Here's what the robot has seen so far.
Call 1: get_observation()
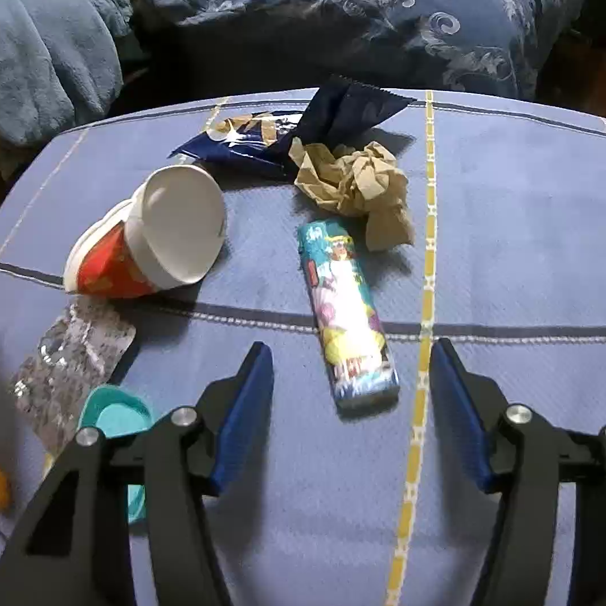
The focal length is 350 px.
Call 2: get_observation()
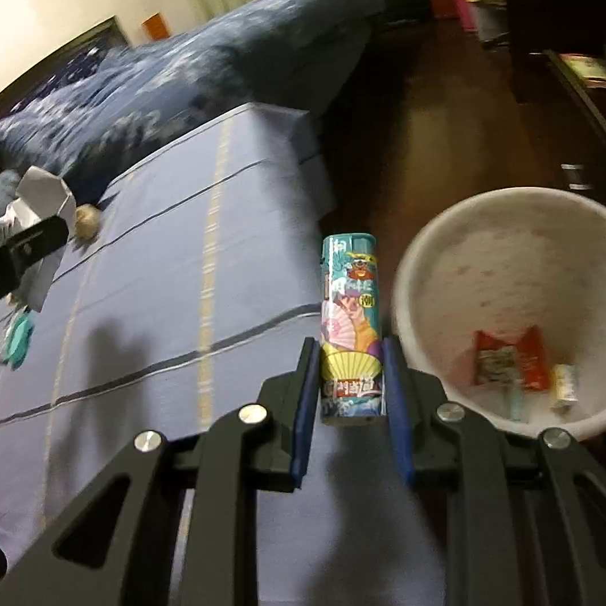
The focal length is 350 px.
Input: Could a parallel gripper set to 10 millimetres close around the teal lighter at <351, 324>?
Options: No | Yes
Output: No
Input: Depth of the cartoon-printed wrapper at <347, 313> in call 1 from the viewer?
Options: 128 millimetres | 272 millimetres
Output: 128 millimetres
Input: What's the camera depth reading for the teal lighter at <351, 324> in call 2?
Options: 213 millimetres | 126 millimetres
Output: 126 millimetres
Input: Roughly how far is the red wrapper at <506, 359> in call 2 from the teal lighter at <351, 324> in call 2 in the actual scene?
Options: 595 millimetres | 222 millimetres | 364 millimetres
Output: 364 millimetres
